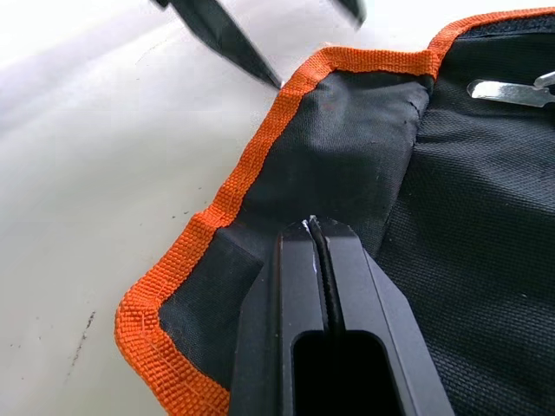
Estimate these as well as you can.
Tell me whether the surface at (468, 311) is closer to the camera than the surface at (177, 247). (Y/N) Y
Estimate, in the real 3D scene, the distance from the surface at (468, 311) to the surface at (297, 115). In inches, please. roughly 3.3 inches
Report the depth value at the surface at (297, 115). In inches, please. roughly 5.0 inches
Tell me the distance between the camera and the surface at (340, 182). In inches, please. roughly 4.3 inches
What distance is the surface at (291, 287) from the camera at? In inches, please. roughly 2.5 inches
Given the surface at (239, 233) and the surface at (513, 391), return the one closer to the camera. the surface at (513, 391)
